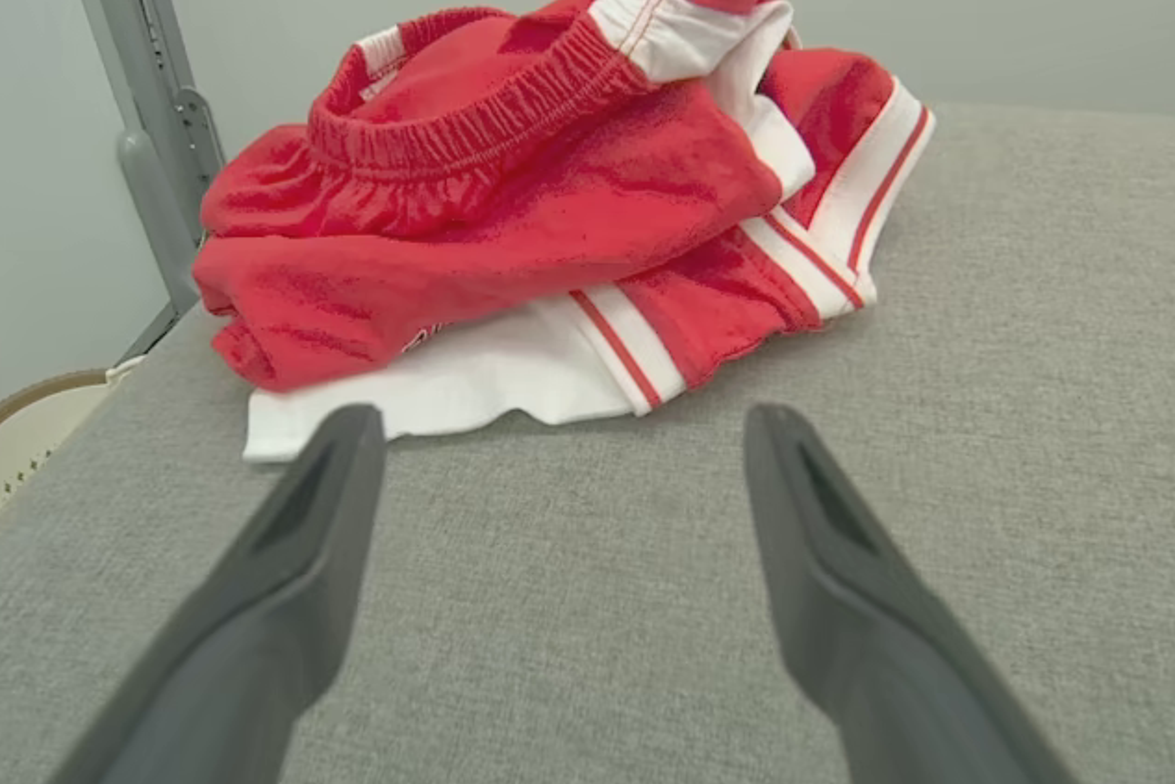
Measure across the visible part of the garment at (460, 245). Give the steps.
True size ~ 24.0 cm
Edge pixels: (217, 352), (878, 63)
Size in pixels = sqrt((878 - 217)**2 + (352 - 63)**2) = 721 px
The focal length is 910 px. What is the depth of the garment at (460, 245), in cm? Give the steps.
Distance = focal length * true size / size in pixels = 910 * 24.0 / 721 = 30.3 cm
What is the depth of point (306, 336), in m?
0.277
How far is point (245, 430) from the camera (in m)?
0.294
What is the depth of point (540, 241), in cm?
27.0
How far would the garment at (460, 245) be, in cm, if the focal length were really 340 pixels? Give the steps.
Distance = focal length * true size / size in pixels = 340 * 24.0 / 721 = 11.3 cm
